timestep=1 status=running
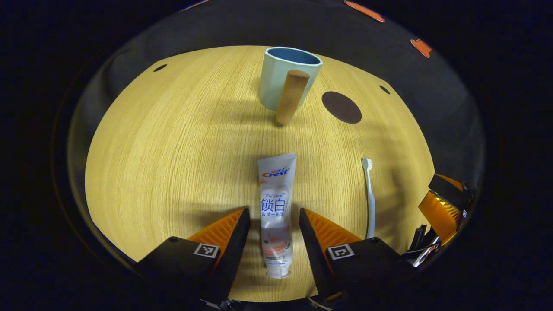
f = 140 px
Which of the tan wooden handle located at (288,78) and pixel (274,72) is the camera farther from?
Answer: pixel (274,72)
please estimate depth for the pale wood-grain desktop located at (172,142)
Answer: 16.9cm
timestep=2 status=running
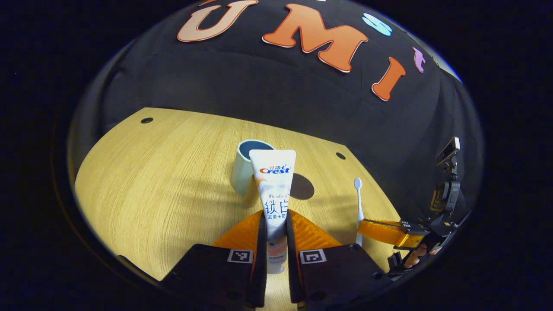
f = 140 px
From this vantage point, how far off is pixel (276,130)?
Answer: 61.4cm
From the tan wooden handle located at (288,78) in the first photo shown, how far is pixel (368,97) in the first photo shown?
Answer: 32.4cm
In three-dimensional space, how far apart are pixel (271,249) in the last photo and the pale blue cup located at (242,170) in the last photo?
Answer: 16.6cm
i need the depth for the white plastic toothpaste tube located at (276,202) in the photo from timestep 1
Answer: 13.8cm
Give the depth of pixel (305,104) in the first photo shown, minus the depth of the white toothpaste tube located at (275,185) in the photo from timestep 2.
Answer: 11.1cm
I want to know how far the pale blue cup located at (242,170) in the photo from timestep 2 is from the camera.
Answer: 24.9cm
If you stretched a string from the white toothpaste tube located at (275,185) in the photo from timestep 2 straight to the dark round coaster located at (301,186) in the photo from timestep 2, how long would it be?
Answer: 25.3cm
